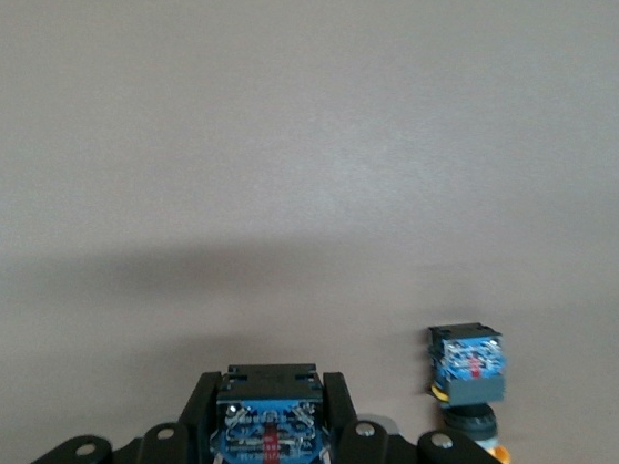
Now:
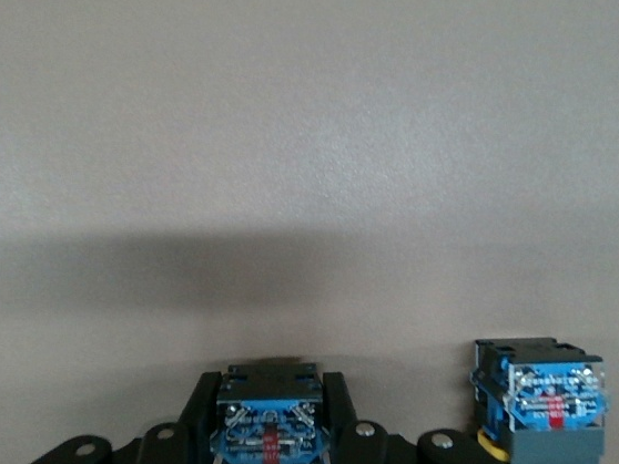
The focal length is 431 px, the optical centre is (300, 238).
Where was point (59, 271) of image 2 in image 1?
[154, 299]
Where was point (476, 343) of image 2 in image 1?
[429, 329]
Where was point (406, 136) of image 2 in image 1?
[374, 197]
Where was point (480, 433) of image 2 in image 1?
[433, 386]
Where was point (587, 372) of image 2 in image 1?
[492, 342]
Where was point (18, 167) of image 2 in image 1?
[123, 234]
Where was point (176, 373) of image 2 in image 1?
[234, 361]
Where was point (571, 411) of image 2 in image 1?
[484, 366]
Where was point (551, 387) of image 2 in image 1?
[471, 352]
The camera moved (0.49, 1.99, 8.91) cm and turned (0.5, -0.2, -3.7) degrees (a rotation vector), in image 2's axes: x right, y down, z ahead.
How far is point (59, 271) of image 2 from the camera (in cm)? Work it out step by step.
In image 1: (154, 299)
Lens distortion: small
Without the rotation = (154, 299) rotated by (-0.5, 0.2, 3.7) degrees = (152, 293)
Shift in x = 152 - 59 = 93 px
Pixels from centre = 152 - 300 = -148 px
Depth = (focal length × move right - pixels from centre × move ahead) / shift = (431 × 0.49 - (-148) × 8.91) / 93 = (211.19 - (-1318.68)) / 93 = 1529.87 / 93 = 16.5 cm
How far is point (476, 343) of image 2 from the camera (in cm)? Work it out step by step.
In image 1: (429, 329)
Lens distortion: small
Without the rotation = (429, 329) rotated by (-0.5, 0.2, 3.7) degrees = (425, 341)
Shift in x = 425 - 476 = -51 px
Pixels from centre = 425 - 300 = 125 px
Depth = (focal length × move right - pixels from centre × move ahead) / shift = (431 × 0.49 - 125 × 8.91) / (-51) = (211.19 - 1113.75) / (-51) = -902.56 / (-51) = 17.7 cm
